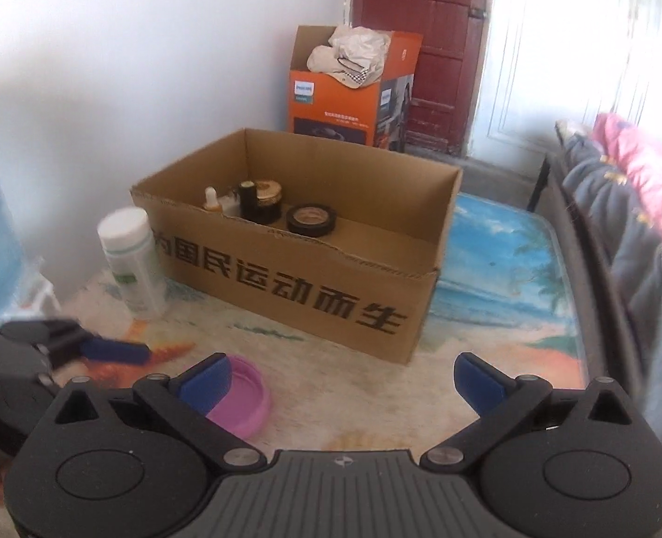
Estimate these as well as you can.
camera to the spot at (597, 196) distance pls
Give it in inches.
21.5 in
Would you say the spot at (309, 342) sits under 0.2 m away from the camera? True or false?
false
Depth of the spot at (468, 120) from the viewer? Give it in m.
1.783 m
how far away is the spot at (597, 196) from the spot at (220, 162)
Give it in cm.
69.0 cm
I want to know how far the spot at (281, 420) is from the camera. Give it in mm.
253 mm
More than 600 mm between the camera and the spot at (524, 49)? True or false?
true
